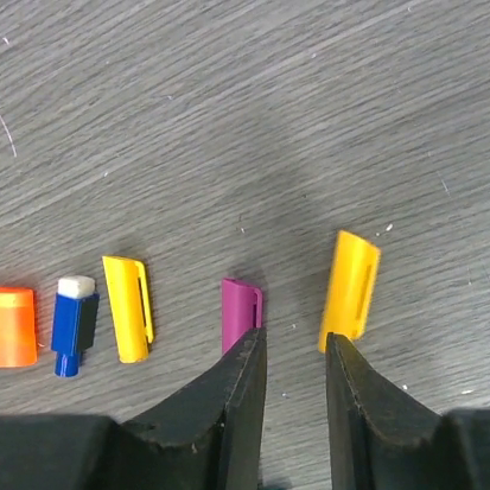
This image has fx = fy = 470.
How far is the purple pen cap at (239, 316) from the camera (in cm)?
16.9
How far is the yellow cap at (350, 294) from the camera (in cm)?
16.4
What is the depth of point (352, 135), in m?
0.16
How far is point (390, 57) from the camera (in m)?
0.15
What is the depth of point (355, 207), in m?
0.16
